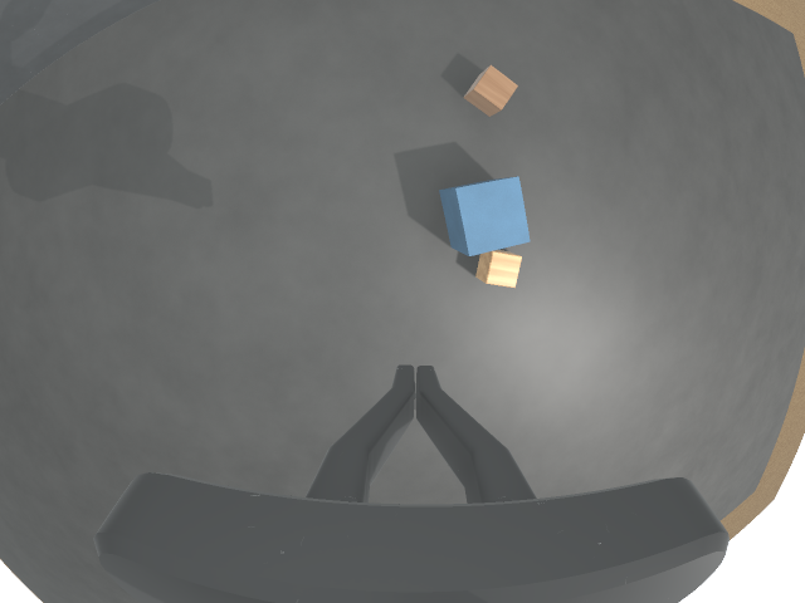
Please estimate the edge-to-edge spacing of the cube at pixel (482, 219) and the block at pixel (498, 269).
roughly 0.5 cm

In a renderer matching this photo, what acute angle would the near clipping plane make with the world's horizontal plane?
roughly 17°

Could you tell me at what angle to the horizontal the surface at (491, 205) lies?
roughly 0°

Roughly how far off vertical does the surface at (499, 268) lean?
roughly 90°

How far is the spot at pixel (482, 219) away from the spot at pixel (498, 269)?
roughly 5.0 cm

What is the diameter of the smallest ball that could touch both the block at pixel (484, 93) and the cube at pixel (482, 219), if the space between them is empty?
roughly 5.2 cm

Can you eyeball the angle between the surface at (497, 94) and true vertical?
roughly 90°

